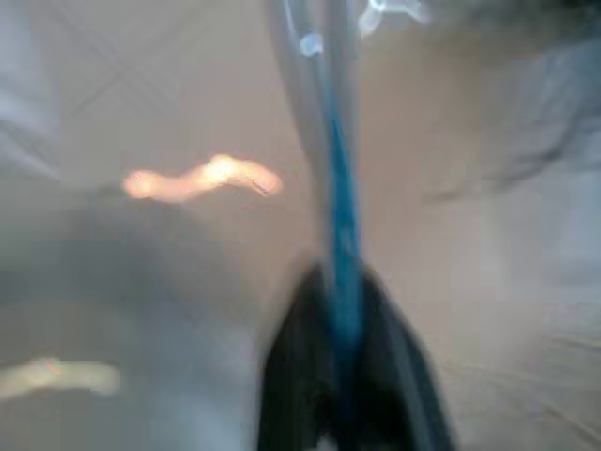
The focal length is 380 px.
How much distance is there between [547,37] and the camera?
0.858 m

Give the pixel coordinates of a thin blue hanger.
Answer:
[338,189]

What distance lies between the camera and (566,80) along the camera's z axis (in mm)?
869

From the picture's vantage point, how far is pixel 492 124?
85.9 centimetres
